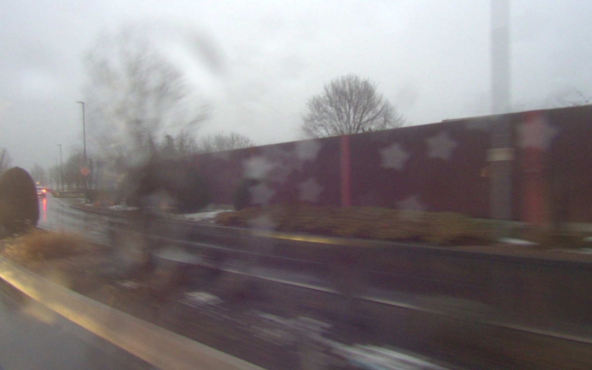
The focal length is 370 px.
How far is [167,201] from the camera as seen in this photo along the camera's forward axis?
18.1ft

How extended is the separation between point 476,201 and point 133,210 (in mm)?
8692

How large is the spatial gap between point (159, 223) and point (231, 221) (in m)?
7.23

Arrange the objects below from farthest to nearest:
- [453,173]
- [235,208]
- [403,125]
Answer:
1. [235,208]
2. [403,125]
3. [453,173]

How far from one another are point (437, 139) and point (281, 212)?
203 inches

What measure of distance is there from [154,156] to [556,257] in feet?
23.6

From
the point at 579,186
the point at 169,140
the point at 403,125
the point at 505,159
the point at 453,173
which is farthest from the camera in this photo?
the point at 403,125

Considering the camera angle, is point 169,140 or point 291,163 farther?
point 291,163

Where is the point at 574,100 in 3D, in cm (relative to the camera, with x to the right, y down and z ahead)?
(623, -185, 855)

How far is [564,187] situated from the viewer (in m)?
7.94

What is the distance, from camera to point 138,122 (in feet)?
17.3

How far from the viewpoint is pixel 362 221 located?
9785 millimetres

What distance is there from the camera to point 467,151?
10353 millimetres

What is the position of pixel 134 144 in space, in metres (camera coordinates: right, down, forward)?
(-2.50, -0.61, 5.66)

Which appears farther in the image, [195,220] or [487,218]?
[487,218]

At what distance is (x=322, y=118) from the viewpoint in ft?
152

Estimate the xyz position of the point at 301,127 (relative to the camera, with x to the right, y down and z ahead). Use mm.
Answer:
(609, -6666, 44165)

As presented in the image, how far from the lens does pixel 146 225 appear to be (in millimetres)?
5621

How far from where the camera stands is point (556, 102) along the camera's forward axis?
8.82m

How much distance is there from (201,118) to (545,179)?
795cm

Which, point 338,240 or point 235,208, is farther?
point 235,208

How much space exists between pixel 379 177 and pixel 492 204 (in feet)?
11.9

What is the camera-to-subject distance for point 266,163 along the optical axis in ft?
56.4
